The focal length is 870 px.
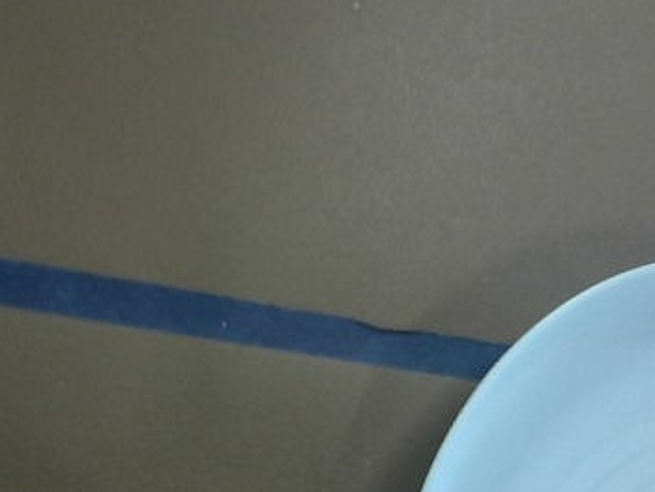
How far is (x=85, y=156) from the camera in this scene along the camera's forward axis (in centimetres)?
19.1

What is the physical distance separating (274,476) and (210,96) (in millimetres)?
87

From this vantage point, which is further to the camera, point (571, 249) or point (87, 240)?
point (571, 249)

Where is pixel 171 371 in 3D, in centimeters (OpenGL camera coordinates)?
(-3.3, -2.7, -18.4)

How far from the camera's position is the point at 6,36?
19.3cm

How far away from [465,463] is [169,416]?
6.3 centimetres

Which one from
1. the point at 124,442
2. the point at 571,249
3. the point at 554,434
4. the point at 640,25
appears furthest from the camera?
the point at 640,25

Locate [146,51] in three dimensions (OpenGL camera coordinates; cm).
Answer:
(-4.1, 4.4, -20.1)

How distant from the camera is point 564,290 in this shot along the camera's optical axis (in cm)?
21.6

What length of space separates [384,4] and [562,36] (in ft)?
0.167

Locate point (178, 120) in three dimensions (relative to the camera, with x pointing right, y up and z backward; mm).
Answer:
(-34, 28, -199)

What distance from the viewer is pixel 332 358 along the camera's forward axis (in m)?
0.196

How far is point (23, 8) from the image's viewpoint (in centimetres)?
19.6

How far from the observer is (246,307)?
192 millimetres

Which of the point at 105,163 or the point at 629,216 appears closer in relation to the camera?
the point at 105,163

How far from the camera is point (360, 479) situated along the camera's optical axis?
0.623ft

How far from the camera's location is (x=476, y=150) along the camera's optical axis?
0.221m

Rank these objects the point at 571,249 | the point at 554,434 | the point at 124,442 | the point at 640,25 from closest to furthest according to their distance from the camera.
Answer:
the point at 124,442, the point at 554,434, the point at 571,249, the point at 640,25

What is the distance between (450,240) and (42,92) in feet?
0.325

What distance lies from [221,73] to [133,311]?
0.197ft

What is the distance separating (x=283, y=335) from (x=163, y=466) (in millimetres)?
38

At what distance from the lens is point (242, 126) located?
20.4cm

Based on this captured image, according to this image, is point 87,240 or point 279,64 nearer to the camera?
point 87,240
